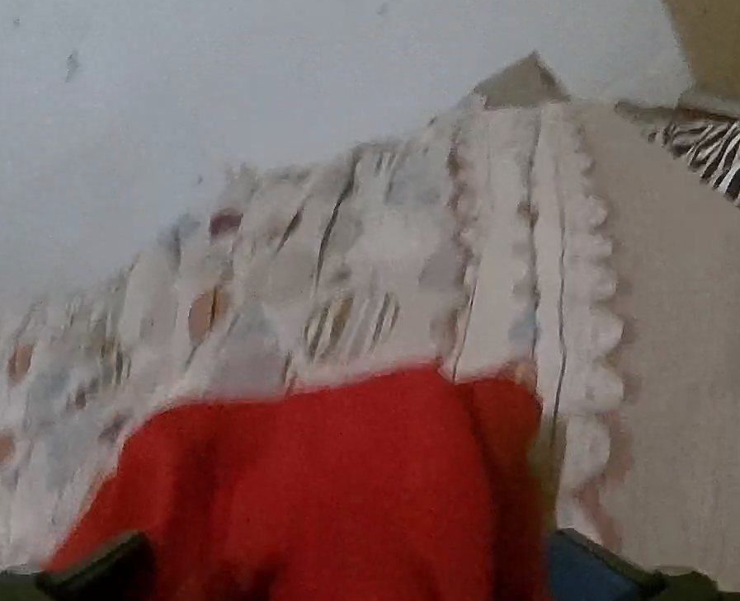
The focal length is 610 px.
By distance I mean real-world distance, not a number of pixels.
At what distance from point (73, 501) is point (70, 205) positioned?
4.532 feet

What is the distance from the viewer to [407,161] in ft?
2.20

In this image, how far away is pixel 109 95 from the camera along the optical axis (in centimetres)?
146.0

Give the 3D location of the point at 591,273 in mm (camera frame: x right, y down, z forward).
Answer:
(141, -20, 377)

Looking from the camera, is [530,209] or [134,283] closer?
[530,209]

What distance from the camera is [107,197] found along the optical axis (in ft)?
5.16

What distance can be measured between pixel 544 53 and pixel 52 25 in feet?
4.12

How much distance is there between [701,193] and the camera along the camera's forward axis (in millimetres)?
432

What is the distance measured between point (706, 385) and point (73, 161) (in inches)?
65.62

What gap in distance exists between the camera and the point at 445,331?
41.3cm

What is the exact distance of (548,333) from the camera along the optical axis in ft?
1.13

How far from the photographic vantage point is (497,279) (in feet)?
1.40

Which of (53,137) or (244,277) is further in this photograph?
(53,137)

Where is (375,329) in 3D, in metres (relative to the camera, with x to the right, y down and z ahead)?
(0.004, 0.021, 0.455)

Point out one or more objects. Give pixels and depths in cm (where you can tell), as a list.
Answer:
- bunched red garment [343,502]
- patterned bedspread [278,305]: 53.8 cm
- white wall [177,24]: 137.5 cm

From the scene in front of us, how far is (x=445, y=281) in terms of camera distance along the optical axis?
469 millimetres

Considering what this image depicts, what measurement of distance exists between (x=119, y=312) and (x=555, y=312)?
503 mm

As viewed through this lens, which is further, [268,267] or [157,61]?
[157,61]
